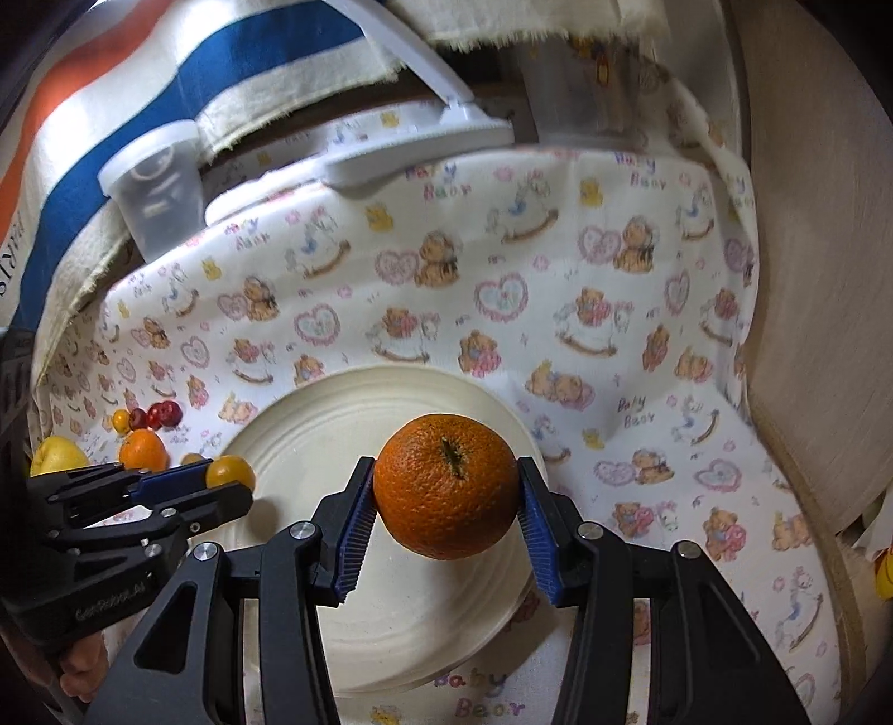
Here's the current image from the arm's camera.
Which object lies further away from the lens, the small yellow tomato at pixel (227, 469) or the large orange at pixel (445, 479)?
the small yellow tomato
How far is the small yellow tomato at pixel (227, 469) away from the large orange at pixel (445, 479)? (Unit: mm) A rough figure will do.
128mm
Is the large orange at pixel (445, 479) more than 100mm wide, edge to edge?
nope
